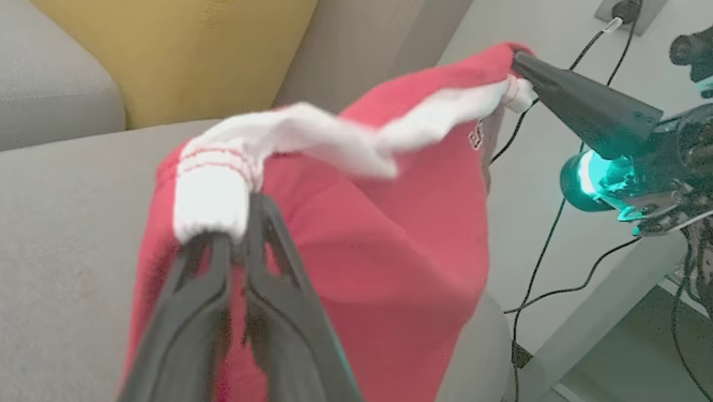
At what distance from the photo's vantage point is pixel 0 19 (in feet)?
2.405

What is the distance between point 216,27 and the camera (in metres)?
0.800

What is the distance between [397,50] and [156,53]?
0.438 metres

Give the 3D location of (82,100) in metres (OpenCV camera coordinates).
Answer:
(-0.413, -0.153, 0.726)

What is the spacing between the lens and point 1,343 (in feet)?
1.032

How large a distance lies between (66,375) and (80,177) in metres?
0.238

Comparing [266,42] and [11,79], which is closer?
[11,79]

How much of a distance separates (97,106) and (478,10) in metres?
0.751

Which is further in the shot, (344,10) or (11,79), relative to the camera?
(344,10)

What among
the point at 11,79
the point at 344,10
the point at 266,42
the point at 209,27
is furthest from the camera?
the point at 344,10

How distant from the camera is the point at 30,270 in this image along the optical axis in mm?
370

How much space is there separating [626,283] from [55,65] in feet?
2.975

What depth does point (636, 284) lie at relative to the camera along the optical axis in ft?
2.804

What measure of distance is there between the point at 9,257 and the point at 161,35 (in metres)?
0.552

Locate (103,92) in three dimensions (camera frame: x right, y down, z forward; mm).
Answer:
(-397, -171, 762)

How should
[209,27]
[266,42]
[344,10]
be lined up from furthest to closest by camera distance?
[344,10] → [266,42] → [209,27]

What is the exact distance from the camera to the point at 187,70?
0.825m

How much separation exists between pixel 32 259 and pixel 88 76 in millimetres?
473

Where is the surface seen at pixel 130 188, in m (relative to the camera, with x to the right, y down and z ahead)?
(-0.236, -0.012, 0.517)

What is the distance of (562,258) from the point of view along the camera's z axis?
41.27 inches

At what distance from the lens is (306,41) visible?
1.052 metres

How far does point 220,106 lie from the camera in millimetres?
912
